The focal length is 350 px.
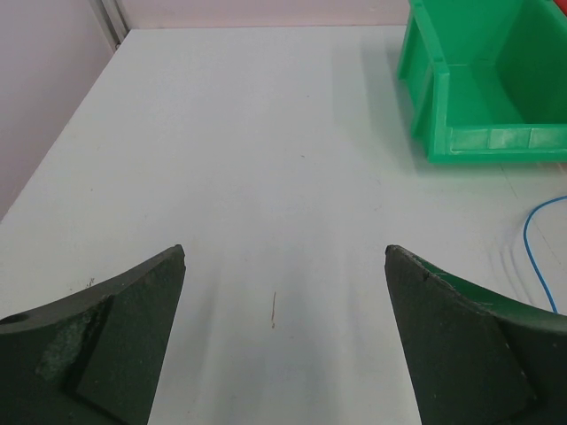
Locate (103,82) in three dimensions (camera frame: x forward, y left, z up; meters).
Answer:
(0.416, 0.222, 0.161)

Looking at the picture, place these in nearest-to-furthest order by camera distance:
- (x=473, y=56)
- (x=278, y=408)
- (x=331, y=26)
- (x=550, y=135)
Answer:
(x=278, y=408) → (x=550, y=135) → (x=473, y=56) → (x=331, y=26)

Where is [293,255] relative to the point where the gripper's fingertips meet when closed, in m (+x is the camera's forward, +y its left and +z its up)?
(0.112, -0.007, -0.013)

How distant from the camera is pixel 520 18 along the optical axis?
0.331 meters

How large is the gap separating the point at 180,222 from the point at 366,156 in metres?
0.175

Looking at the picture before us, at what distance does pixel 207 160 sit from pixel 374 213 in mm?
160

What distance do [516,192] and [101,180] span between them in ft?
1.195

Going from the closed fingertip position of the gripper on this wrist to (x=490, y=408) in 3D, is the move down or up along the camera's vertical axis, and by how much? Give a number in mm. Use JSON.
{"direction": "down", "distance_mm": 25}

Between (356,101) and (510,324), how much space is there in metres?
0.333

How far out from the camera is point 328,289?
9.57 inches

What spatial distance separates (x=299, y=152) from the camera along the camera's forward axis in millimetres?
326

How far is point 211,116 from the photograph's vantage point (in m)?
0.365

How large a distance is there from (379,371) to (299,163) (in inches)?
7.27

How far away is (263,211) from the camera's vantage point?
0.287 metres

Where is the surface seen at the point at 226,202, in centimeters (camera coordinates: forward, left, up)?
(29.5, 5.1, 1.1)

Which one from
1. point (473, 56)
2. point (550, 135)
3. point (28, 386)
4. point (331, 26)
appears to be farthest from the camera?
point (331, 26)

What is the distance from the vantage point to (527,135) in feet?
0.865

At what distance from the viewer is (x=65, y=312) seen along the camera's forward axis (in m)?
0.082

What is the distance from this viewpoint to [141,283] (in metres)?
0.108

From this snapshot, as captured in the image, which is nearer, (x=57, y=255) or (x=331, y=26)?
(x=57, y=255)

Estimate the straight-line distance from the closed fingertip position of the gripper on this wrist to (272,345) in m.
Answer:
0.099

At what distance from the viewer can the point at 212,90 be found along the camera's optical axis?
393 millimetres

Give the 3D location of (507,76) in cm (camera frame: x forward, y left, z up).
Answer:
(34.9, -22.5, 14.1)

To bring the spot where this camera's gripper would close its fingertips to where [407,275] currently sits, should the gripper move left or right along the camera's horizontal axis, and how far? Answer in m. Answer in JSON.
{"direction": "right", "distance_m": 0.045}

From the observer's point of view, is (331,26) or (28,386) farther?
(331,26)

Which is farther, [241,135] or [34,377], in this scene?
[241,135]

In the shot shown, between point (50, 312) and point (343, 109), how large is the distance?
32.9 centimetres
